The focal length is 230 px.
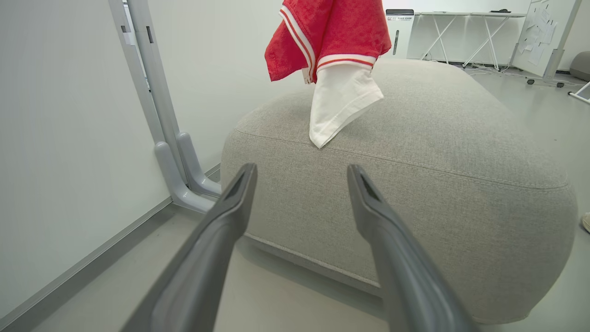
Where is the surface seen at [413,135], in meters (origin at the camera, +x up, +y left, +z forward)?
(0.033, -0.162, 0.310)

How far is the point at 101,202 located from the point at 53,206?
80 millimetres

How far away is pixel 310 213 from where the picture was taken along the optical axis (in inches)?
13.45

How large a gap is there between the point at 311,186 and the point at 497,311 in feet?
0.972

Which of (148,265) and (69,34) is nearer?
(69,34)

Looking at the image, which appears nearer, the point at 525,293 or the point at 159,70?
the point at 525,293

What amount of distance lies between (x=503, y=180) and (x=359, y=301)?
1.081ft

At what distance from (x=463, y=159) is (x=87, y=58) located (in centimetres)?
61.1

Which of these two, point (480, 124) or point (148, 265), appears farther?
point (148, 265)

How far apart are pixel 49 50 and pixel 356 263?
1.926ft

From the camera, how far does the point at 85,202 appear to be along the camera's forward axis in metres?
0.423

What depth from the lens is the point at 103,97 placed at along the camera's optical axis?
0.419 meters

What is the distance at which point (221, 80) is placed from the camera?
2.254 feet

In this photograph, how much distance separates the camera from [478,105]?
0.377 m

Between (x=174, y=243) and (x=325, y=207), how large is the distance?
43.8 cm

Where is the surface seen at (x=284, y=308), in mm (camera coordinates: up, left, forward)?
(-283, 21, 426)

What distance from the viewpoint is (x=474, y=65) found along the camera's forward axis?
2369mm

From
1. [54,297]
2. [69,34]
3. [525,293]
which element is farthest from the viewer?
[54,297]

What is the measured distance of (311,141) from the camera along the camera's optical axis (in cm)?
33.6

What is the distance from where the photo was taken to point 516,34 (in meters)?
2.104

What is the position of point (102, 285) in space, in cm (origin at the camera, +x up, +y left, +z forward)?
(-26.7, 41.2, 46.0)

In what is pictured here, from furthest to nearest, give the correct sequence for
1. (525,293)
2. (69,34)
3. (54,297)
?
(54,297) > (69,34) > (525,293)

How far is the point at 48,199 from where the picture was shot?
36.8 centimetres
